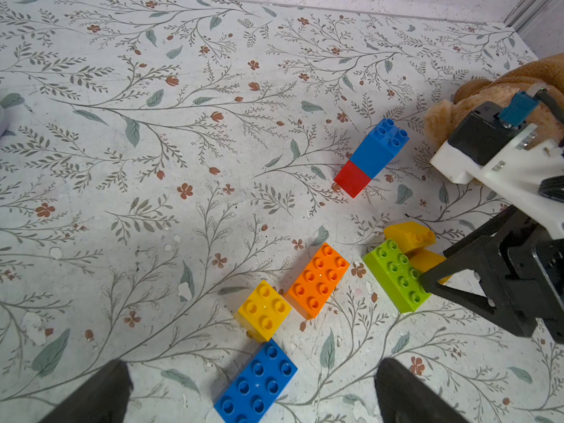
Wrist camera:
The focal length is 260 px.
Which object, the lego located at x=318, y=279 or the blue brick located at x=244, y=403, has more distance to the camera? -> the lego
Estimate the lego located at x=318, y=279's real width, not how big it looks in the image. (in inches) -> 1.2 inches
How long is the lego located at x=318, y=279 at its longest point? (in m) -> 0.064 metres
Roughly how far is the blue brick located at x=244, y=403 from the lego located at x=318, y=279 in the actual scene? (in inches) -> 4.3 inches
